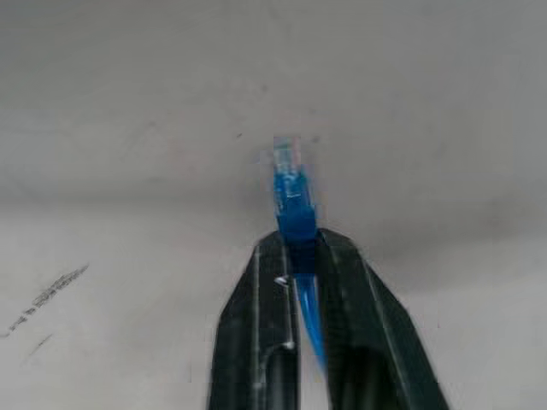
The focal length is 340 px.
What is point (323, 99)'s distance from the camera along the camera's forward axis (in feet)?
0.329

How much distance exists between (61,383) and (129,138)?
86mm

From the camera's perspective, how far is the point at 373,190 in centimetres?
10.3

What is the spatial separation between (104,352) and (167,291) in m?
0.031

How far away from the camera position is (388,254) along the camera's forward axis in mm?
104

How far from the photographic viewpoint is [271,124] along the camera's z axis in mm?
100

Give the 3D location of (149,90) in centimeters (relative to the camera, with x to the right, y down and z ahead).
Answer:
(-3.5, -3.3, 9.7)

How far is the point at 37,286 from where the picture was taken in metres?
0.107

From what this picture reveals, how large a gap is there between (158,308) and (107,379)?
0.031 meters

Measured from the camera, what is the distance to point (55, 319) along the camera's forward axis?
109 mm

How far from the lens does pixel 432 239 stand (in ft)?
0.346

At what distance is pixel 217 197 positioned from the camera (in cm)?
10.2

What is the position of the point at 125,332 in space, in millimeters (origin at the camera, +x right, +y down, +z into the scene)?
(-47, 42, 110)

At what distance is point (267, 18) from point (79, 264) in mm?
95

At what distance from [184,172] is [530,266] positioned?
0.117m

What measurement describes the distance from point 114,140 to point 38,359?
78 millimetres

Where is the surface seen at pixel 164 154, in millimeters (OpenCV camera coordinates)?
(-31, -15, 100)

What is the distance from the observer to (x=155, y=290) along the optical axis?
108 mm
